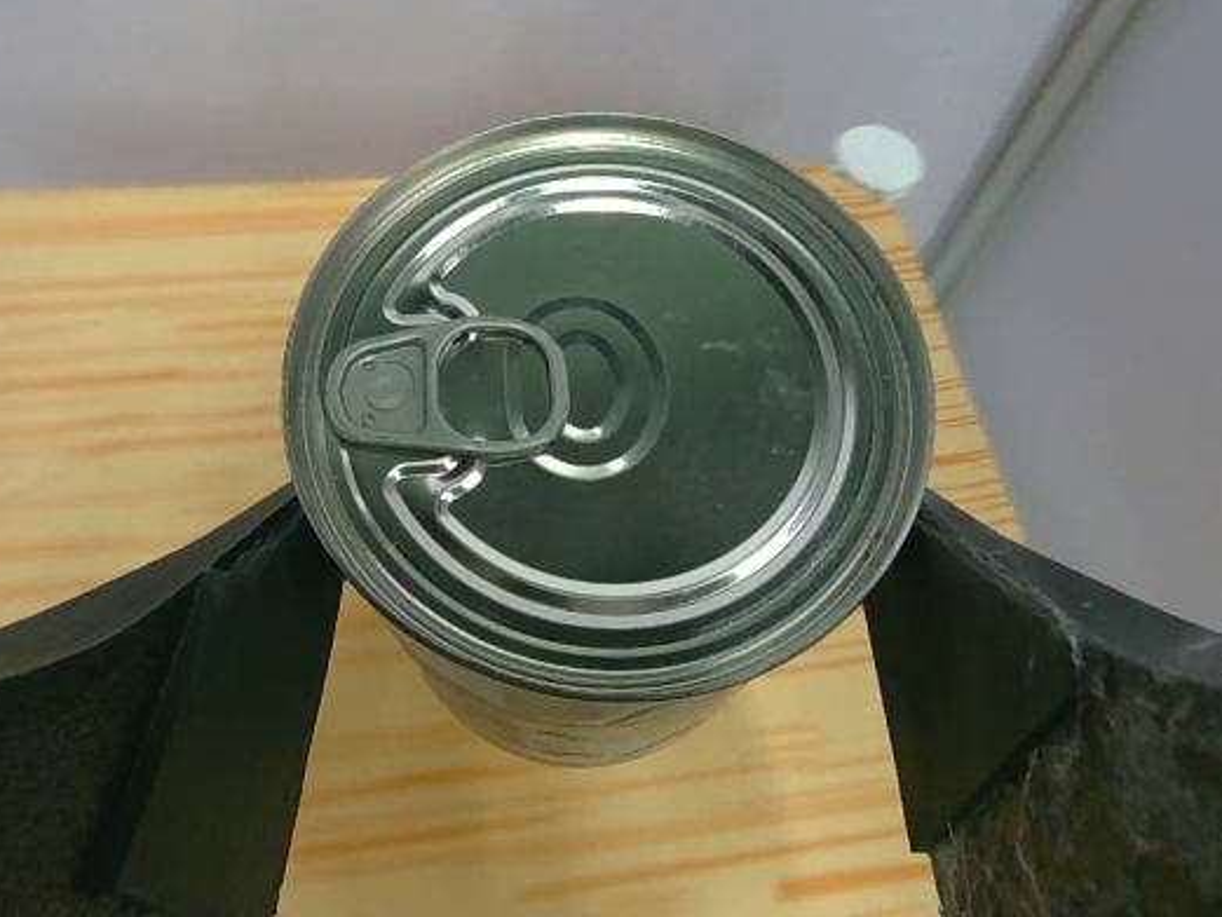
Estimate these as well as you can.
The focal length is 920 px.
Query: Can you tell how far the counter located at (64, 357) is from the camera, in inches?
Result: about 11.7 in
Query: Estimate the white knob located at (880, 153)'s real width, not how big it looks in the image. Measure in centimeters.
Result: about 3.7 cm
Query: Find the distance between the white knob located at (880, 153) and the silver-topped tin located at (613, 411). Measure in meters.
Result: about 0.298 m
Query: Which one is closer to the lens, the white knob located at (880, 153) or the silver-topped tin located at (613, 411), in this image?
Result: the silver-topped tin
